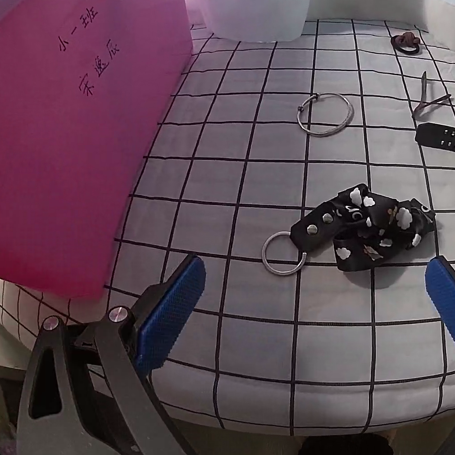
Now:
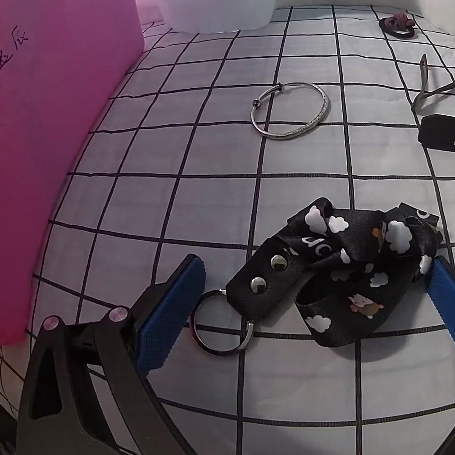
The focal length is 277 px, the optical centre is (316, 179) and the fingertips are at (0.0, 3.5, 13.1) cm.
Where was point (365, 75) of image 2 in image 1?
[379, 88]
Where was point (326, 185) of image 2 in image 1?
[351, 169]
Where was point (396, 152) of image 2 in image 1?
[399, 148]
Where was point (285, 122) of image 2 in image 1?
[322, 123]
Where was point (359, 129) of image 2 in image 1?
[374, 131]
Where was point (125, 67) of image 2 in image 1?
[180, 69]
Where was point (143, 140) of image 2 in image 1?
[211, 132]
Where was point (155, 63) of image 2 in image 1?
[206, 67]
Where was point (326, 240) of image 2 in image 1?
[360, 210]
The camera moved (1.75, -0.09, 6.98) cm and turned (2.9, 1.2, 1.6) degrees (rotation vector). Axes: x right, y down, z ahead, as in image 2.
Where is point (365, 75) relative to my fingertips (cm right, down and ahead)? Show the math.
In image 1: (379, 88)
Lens distortion: small
Without the rotation = (379, 88) rotated by (-2.9, -1.2, -1.6) degrees = (370, 102)
Parallax in y = 102 − 75 = 27 px
Pixels from centre = 102 − 179 = -77 px
Depth = (focal length × move down − pixels from centre × move ahead) / parallax = (277 × (-0.09) − (-77) × 6.98) / 27 = (-24.93 − (-537.46)) / 27 = 512.53 / 27 = 19.0 cm
Right of the camera ≈ 3.6 cm
Down from the camera ≈ -7.6 cm
Offset = (right, down, depth) − fingertips = (3.6, -7.6, 19.0) − (0.0, 3.5, 13.1) = (3.6, -11.1, 5.9) cm
Between the fingers? no
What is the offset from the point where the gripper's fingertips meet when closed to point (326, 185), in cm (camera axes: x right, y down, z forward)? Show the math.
In image 1: (351, 169)
Lens distortion: small
Without the rotation = (351, 169) rotated by (-2.9, -1.2, -1.6) degrees = (345, 182)
Parallax in x = 345 − 326 = 19 px
Pixels from centre = 345 − 316 = 29 px
Depth = (focal length × move right − pixels from centre × move ahead) / parallax = (277 × 1.75 − 29 × 6.98) / 19 = (484.75 − 202.42) / 19 = 282.33 / 19 = 14.9 cm
Right of the camera = (x − centre x) × depth / focal length = (326 − 316) × 14.9 / 277 = 0.5 cm
Down from the camera = (y − centre y) × depth / focal length = (185 − 179) × 14.9 / 277 = 0.3 cm
Offset = (right, down, depth) − fingertips = (0.5, 0.3, 14.9) − (0.0, 3.5, 13.1) = (0.5, -3.2, 1.8) cm
Between the fingers? no
